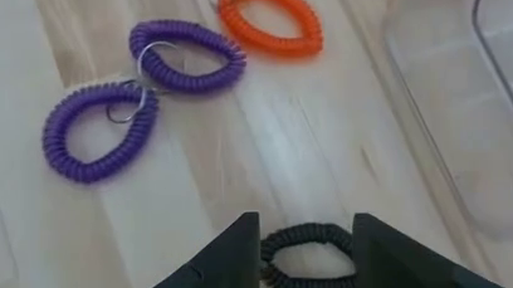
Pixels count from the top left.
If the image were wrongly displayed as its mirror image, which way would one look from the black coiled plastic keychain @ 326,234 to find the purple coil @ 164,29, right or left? Right.
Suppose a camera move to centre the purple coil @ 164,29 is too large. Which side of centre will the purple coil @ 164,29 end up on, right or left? Right.
